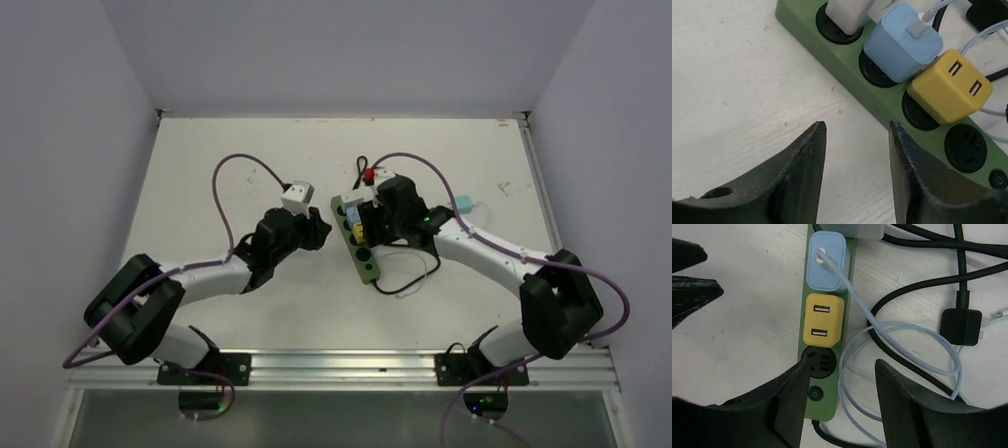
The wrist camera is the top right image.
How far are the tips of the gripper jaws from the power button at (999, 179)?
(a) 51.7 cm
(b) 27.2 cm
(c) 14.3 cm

c

